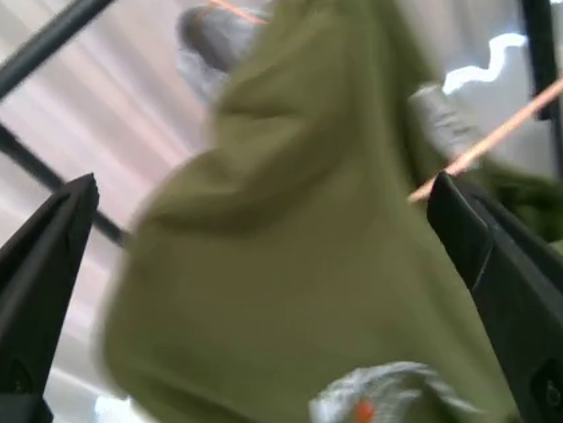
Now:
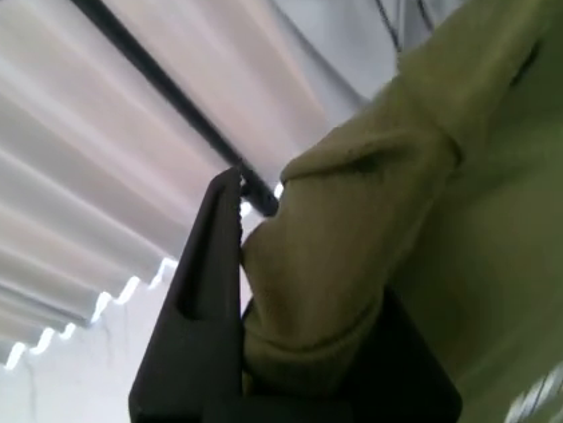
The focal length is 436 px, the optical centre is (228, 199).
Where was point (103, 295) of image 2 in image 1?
out of view
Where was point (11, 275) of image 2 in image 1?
out of view
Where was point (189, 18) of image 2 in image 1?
[103, 162]
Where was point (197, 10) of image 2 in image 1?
[109, 154]
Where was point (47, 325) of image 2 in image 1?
out of view
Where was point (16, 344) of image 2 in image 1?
out of view
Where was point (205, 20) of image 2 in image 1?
[118, 162]
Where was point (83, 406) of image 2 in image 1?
out of view
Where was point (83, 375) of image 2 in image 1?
out of view
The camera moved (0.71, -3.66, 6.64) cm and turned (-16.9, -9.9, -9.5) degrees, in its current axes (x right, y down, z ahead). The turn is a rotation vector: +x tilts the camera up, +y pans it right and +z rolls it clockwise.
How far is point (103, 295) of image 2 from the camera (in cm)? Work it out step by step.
In image 1: out of view, so can't triangulate
Depth ≈ 178.0 cm
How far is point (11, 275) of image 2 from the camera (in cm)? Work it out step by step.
In image 1: out of view, so can't triangulate
Depth ≈ 156.1 cm
